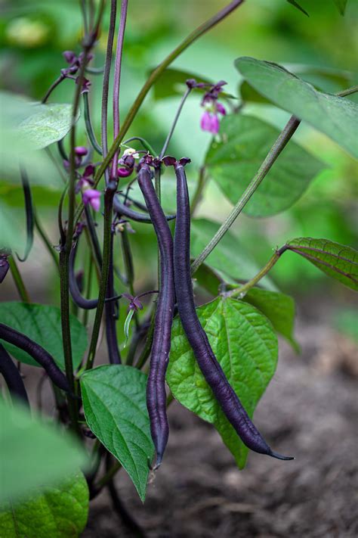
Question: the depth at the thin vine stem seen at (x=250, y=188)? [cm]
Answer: 38.0 cm

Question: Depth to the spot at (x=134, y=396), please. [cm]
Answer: 39.6 cm

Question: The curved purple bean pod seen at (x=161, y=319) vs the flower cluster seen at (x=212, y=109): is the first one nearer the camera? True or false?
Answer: true

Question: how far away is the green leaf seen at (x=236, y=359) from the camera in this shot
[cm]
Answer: 39.8 cm

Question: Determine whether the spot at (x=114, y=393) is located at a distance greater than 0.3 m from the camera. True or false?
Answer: true

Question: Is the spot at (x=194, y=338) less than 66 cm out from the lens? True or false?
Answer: true

